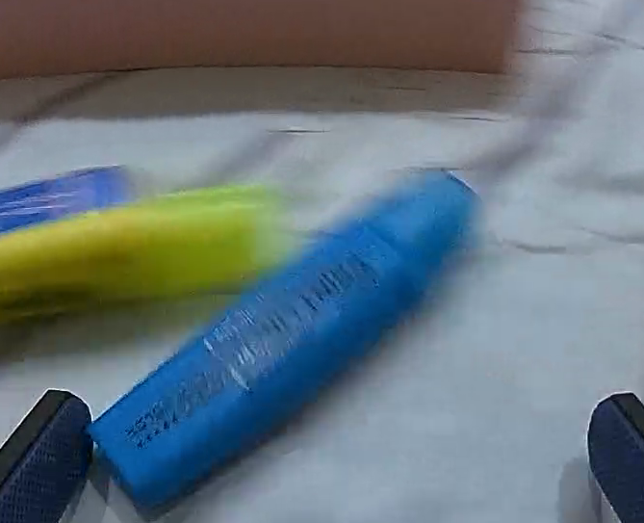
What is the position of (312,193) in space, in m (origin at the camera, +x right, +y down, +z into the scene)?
(-0.003, -0.018, 0.156)

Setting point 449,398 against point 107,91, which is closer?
point 449,398

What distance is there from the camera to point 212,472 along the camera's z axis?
11.0cm

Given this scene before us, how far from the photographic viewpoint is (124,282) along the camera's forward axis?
5.06 inches

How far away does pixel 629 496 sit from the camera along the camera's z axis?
90 millimetres

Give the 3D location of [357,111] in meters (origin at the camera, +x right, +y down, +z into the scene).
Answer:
(0.011, -0.046, 0.177)

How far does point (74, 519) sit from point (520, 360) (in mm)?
100

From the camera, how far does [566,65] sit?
0.199m

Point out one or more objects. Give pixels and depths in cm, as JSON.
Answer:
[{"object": "blue marker", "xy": [291, 330], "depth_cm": 11.4}, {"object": "yellow marker", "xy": [80, 265], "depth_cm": 12.2}]

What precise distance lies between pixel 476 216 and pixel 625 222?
0.045m

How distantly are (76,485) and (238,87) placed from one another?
13.0cm

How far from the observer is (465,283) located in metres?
0.139

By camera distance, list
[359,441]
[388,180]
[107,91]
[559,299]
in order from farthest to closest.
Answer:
1. [107,91]
2. [388,180]
3. [559,299]
4. [359,441]

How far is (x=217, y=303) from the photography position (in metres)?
0.135

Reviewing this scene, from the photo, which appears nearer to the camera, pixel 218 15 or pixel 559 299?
pixel 559 299

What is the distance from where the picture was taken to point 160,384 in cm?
10.8

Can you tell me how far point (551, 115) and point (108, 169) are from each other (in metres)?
0.137

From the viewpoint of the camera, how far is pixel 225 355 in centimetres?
11.1
